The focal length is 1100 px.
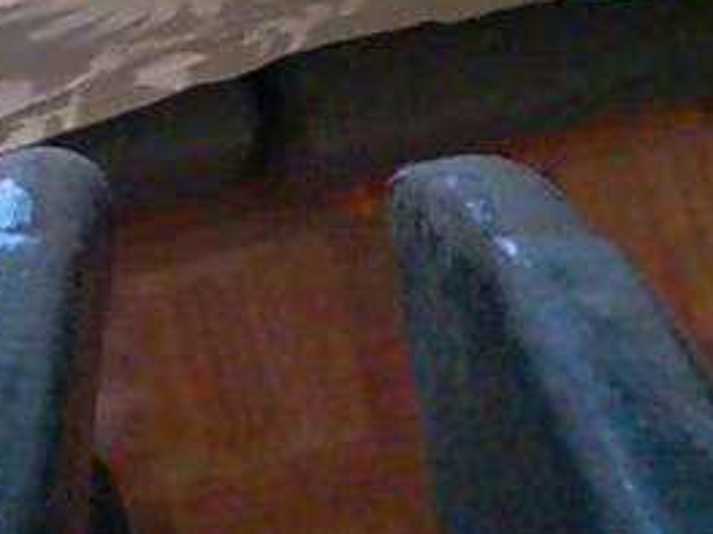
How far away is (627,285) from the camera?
2.95 inches

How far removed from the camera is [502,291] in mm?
75

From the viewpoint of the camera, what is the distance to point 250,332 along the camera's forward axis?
675mm

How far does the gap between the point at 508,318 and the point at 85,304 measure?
0.03 meters

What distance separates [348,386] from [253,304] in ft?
0.25

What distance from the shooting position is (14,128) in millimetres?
375

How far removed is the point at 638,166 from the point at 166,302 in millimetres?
312

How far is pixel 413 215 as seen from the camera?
0.10 metres

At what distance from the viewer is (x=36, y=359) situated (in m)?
0.06

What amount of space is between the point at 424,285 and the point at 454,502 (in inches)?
0.70

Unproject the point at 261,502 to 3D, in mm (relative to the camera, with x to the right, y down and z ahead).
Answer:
(-59, 141, 676)

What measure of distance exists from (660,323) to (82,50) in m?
0.28

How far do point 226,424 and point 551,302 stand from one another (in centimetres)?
61.6

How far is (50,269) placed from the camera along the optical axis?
7.1 cm

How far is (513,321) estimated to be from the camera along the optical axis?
0.07 metres

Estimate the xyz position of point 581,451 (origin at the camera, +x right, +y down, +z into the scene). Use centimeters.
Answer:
(1.2, 1.0, 6.5)

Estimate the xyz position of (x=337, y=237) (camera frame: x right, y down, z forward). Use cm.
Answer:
(-1.3, -2.0, 68.1)

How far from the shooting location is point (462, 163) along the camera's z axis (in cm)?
9.4
